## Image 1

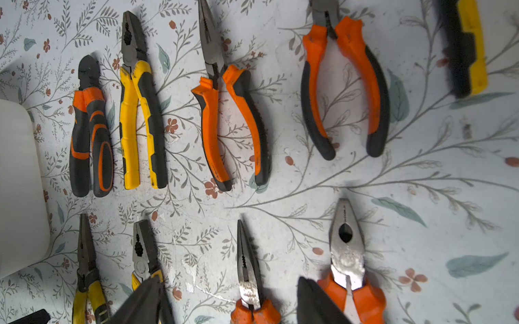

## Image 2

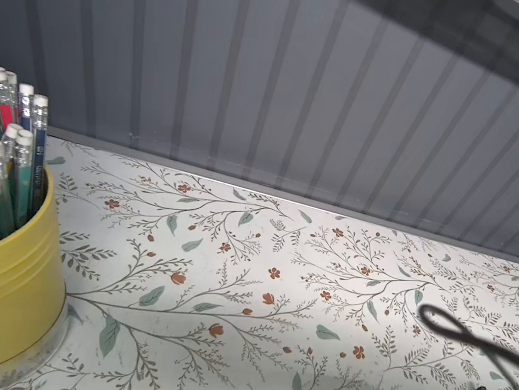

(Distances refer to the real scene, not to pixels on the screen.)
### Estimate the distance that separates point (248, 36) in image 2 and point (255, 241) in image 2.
That's roughly 0.248 m.

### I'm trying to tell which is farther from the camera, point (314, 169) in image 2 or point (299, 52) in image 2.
The more distant is point (314, 169) in image 2.

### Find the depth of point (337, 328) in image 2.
Maybe 0.415 m.

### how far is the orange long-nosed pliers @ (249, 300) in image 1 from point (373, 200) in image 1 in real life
Estimated: 0.126 m.

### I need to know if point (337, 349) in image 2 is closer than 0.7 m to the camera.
yes

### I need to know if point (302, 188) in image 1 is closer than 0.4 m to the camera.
yes

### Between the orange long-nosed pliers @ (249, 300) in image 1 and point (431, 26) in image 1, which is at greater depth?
It would be the orange long-nosed pliers @ (249, 300) in image 1.

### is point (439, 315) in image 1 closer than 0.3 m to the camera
yes

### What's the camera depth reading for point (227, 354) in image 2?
Depth: 0.362 m.

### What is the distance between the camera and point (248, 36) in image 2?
I'd say 0.482 m.

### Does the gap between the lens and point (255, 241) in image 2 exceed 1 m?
no

